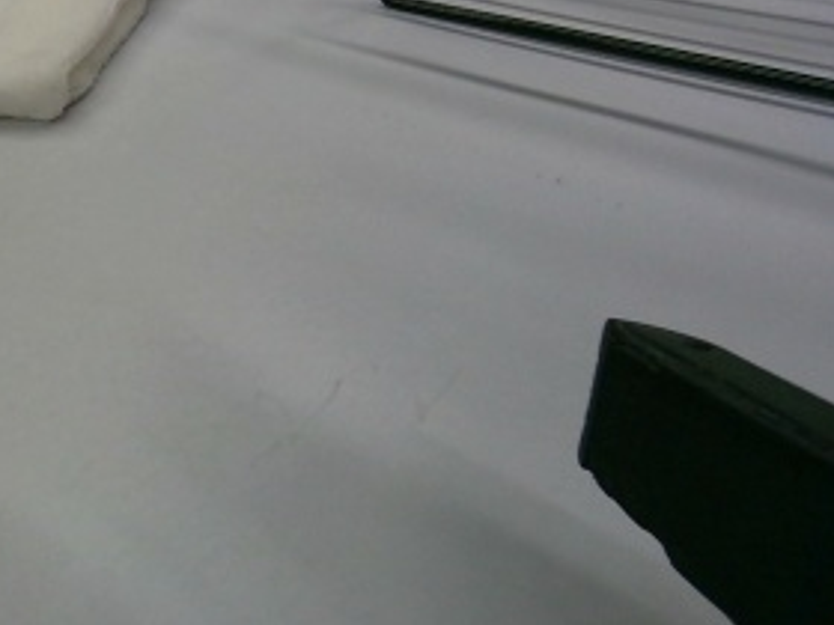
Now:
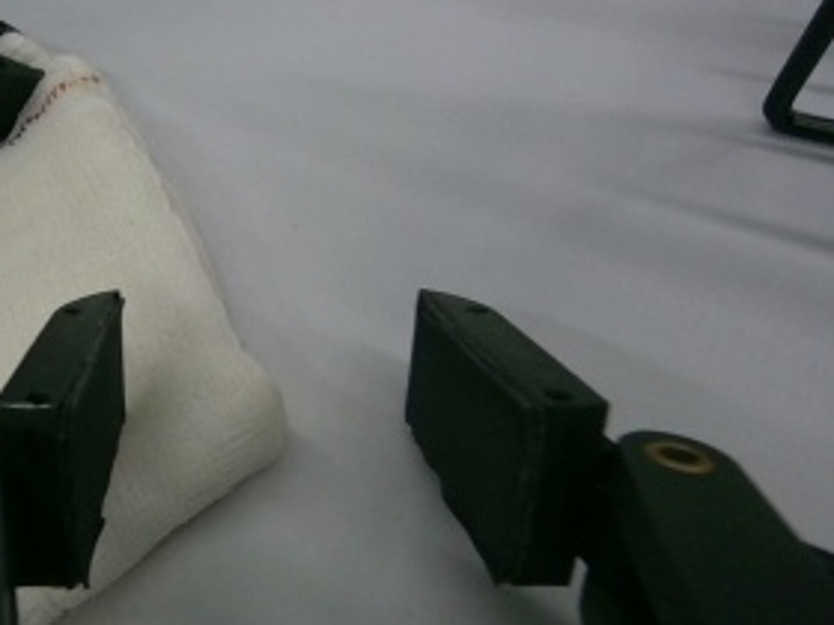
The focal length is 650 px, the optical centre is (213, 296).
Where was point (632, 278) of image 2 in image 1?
[287, 72]
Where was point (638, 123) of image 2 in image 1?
[324, 4]
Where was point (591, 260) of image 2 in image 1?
[271, 65]
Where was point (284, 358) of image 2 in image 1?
[97, 112]
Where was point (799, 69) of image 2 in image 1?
out of view
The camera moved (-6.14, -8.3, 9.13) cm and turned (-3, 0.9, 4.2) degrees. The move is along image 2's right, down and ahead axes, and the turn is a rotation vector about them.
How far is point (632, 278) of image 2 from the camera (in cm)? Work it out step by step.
Same point in image 1: (287, 72)
Lens distortion: small
Without the rotation = (287, 72) rotated by (3, -0.9, -4.2) degrees = (260, 29)
Parallax in x = 260 - 632 = -372 px
Pixels from centre = 260 - 213 = 47 px
Depth = (focal length * move right - pixels from centre * move ahead) / parallax = (650 * (-6.14) - 47 * 9.13) / (-372) = (-3991 - 429.11) / (-372) = -4420.11 / (-372) = 11.9 cm
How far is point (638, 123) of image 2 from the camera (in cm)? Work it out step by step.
Same point in image 1: (324, 4)
Lens distortion: small
Without the rotation = (324, 4) rotated by (3, -0.9, -4.2) degrees = (293, -44)
Parallax in x = 293 - 638 = -345 px
Pixels from centre = 293 - 213 = 80 px
Depth = (focal length * move right - pixels from centre * move ahead) / parallax = (650 * (-6.14) - 80 * 9.13) / (-345) = (-3991 - 730.4) / (-345) = -4721.4 / (-345) = 13.7 cm
